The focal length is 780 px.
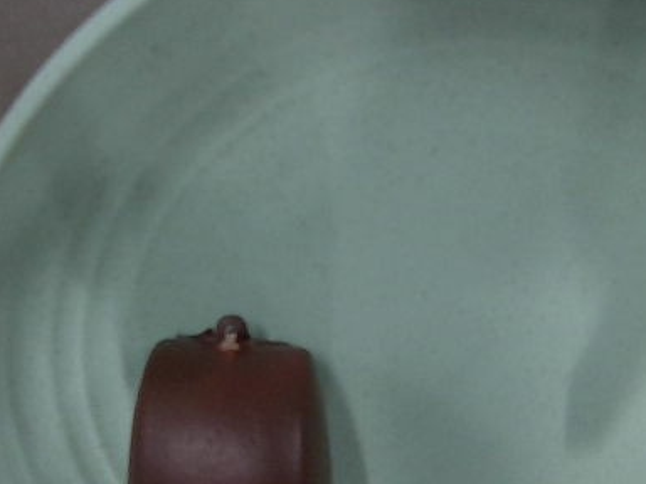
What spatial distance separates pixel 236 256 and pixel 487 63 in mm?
58

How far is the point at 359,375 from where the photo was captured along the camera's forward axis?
0.539ft

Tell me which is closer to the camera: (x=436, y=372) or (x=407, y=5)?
(x=407, y=5)

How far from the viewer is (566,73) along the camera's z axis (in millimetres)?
138

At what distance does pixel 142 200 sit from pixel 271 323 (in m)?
0.037

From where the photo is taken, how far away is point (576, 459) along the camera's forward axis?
0.176 m

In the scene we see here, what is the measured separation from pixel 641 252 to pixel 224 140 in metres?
0.083

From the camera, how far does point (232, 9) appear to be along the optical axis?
0.120m

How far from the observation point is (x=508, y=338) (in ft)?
0.531

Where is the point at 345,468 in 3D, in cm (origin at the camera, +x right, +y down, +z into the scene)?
(0.5, 5.1, 17.4)

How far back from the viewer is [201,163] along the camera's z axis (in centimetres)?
14.1

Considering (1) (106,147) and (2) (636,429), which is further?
(2) (636,429)

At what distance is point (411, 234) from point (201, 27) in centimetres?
5.7

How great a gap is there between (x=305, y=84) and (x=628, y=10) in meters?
0.053

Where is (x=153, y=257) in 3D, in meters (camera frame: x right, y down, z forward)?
(-0.033, 0.003, 0.149)

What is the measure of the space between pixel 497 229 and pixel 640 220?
1.06 inches

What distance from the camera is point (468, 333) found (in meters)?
0.161

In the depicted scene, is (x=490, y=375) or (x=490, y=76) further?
(x=490, y=375)

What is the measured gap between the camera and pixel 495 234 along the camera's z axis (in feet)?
0.499

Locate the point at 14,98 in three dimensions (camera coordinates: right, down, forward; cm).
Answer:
(-5.6, -2.6, 13.9)

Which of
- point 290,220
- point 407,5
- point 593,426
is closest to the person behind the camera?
point 407,5

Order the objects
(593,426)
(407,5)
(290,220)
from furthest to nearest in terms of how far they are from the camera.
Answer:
1. (593,426)
2. (290,220)
3. (407,5)

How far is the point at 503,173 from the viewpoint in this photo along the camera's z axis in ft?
0.482
